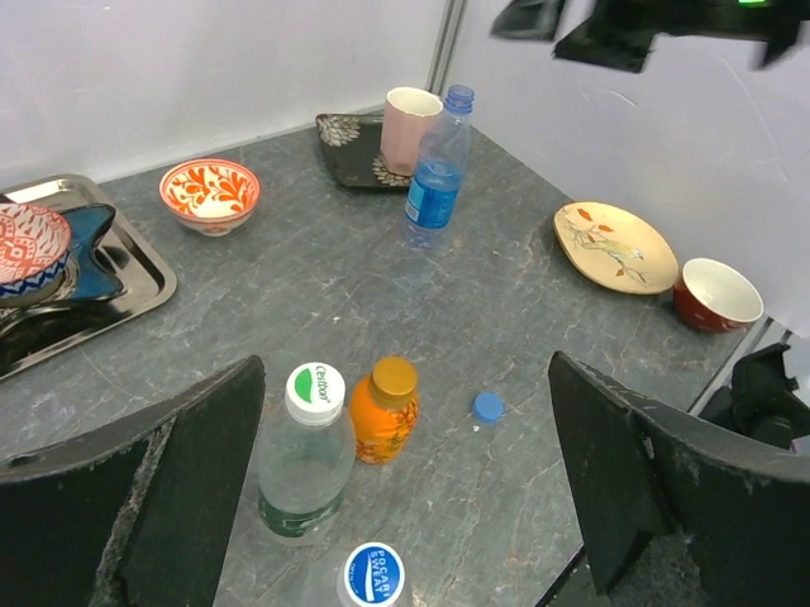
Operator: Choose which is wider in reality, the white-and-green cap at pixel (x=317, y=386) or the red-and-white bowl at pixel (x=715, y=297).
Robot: red-and-white bowl
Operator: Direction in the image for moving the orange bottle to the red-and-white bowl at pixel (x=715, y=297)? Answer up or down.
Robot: up
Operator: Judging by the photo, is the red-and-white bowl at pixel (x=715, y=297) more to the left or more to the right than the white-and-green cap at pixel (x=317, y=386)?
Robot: right
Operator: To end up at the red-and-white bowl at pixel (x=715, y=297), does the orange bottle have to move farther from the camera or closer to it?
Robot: farther
